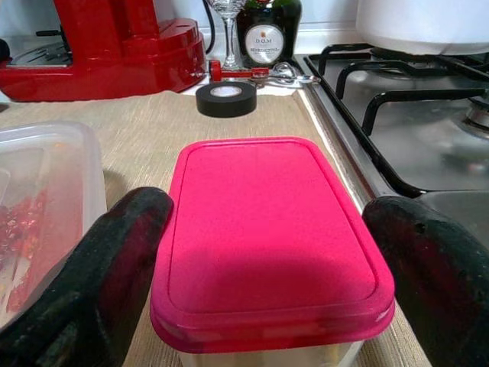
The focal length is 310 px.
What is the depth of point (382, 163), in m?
0.225
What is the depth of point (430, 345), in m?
0.070
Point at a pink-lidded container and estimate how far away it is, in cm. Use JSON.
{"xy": [267, 229], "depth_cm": 9.3}
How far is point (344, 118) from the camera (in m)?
0.298
